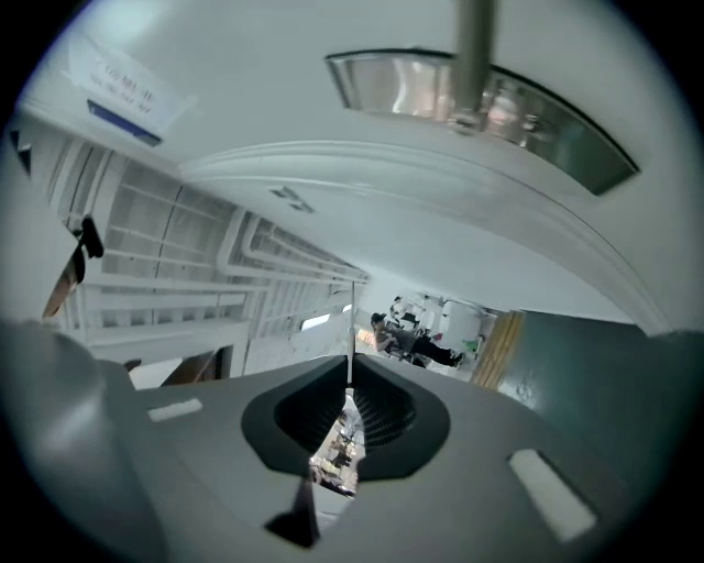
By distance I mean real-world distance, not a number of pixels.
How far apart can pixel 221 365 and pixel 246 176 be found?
7.150ft

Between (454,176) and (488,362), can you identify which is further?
(488,362)

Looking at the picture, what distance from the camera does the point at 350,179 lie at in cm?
30.2

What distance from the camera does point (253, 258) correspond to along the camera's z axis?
1428 millimetres

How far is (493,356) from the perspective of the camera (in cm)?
127.4

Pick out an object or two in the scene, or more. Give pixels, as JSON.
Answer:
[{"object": "lock plate", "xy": [528, 122]}]

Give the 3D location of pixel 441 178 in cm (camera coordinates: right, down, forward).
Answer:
(13.8, -15.5, 21.5)

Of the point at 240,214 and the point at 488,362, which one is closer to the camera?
the point at 240,214

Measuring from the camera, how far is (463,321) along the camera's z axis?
1980 millimetres

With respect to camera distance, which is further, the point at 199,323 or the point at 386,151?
the point at 199,323

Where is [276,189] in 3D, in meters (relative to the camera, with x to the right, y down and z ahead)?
(-0.259, -0.307, 0.503)

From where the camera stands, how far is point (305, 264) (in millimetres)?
2248

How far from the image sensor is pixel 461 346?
6.440ft

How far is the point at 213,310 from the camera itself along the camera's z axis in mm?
1420

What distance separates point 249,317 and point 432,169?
2034 mm

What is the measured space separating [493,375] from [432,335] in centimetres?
125.8

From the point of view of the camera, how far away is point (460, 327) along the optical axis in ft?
6.469

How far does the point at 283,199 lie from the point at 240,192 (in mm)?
295
